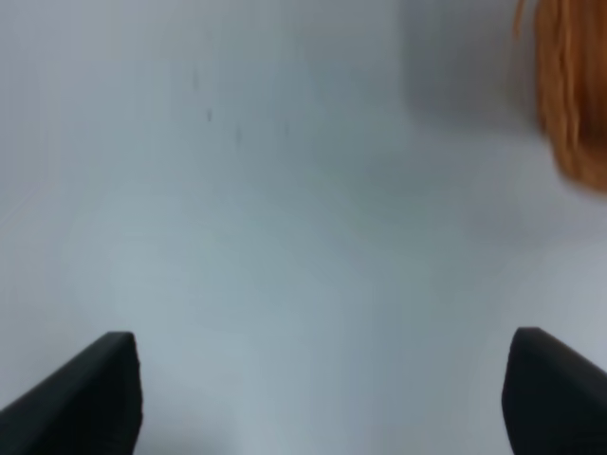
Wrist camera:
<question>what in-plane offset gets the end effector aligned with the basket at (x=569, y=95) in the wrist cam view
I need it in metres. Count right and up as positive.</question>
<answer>(+0.169, +0.009)</answer>
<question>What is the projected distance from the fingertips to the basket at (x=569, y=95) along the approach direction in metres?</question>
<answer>0.281</answer>
